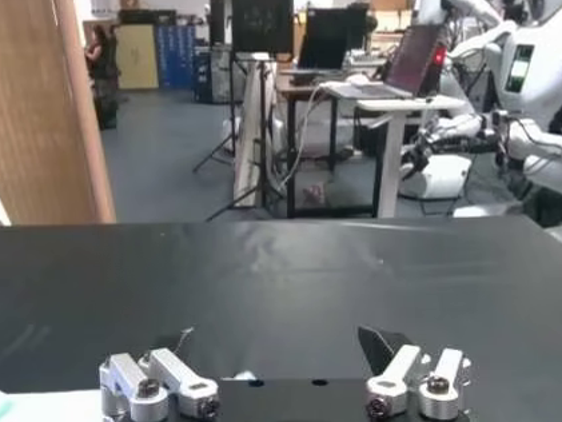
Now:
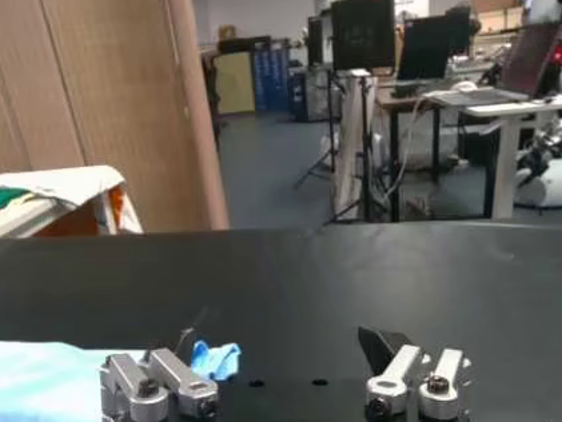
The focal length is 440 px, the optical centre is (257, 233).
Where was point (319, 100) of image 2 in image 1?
[222, 82]
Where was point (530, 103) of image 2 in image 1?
[413, 101]
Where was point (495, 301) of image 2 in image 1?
[362, 314]
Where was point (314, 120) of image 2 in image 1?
[218, 102]
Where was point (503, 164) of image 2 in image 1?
[389, 159]
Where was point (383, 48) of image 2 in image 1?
[282, 34]
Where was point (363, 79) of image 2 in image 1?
[262, 63]
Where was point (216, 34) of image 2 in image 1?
[118, 1]
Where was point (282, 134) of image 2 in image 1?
[184, 114]
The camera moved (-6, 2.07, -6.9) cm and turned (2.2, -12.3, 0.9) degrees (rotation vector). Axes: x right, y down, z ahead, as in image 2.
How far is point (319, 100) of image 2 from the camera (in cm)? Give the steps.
In image 1: (222, 82)
Lens distortion: small
Corrected for the turn = (222, 82) rotated by (-2.2, 12.3, -0.9) degrees = (315, 100)
Shift in x = 315 − 319 = -4 px, too small to triangulate
Depth ≈ 597.0 cm
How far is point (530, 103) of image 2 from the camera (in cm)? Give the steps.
In image 1: (413, 101)
Lens distortion: small
Corrected for the turn = (413, 101) rotated by (-2.2, 12.3, -0.9) degrees = (525, 103)
Shift in x = 525 − 530 = -5 px, too small to triangulate
Depth ≈ 140.4 cm
